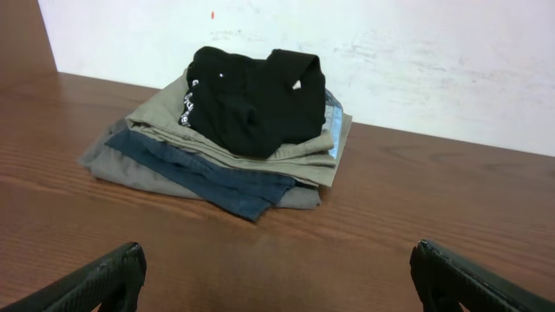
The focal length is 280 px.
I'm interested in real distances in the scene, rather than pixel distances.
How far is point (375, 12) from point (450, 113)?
26.0 cm

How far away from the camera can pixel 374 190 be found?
41.2 cm

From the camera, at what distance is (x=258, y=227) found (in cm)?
32.0

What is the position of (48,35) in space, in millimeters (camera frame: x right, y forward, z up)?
(-481, 579, 251)

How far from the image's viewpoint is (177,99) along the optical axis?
0.391 meters

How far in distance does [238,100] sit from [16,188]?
27.5cm

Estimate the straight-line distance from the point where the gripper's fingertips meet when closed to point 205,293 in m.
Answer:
0.187

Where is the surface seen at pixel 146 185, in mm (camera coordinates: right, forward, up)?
(-158, 334, -34)

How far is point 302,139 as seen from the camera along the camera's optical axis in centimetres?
36.3

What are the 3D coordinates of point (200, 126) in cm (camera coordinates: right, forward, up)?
(-10.0, 35.7, 3.9)

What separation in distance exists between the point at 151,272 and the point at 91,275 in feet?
0.701

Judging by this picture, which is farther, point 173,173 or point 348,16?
point 348,16

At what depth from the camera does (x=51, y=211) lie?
11.77 inches

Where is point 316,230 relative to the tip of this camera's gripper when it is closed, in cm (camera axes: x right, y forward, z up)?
(4.5, 23.4, -5.3)

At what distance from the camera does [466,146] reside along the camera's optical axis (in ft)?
1.926

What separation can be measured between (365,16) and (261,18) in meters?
0.188

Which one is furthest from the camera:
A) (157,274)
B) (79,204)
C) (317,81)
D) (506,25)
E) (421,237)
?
(506,25)

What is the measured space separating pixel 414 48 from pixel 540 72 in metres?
0.240

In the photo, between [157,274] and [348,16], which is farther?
[348,16]

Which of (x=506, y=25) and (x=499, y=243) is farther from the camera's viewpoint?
(x=506, y=25)

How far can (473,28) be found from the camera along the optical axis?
49.1cm

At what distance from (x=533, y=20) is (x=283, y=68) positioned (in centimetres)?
44.4

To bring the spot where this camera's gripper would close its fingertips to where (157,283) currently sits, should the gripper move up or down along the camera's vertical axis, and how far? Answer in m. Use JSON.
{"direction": "down", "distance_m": 0.079}

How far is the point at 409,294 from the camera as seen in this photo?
27.4cm

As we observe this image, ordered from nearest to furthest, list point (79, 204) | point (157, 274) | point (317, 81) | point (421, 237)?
point (157, 274), point (79, 204), point (421, 237), point (317, 81)

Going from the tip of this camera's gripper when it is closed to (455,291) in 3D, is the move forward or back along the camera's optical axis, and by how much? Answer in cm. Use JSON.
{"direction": "back", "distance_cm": 2.2}

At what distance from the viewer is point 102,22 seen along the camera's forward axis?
0.555m
